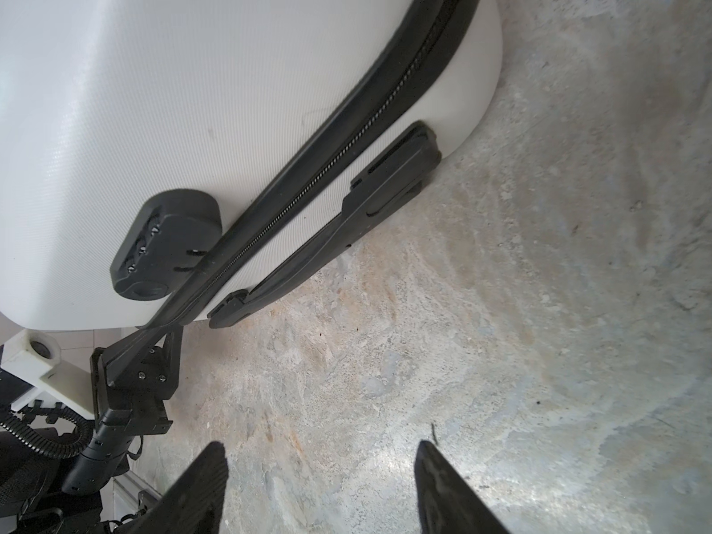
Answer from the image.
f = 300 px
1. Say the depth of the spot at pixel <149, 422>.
Approximately 27.1 centimetres
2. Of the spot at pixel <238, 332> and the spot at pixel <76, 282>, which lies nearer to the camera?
The spot at pixel <76, 282>
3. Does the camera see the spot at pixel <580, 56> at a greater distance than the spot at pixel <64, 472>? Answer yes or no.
No
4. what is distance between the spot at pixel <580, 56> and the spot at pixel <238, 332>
Approximately 35.7 centimetres
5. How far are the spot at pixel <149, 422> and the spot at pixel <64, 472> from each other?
Approximately 9.4 centimetres
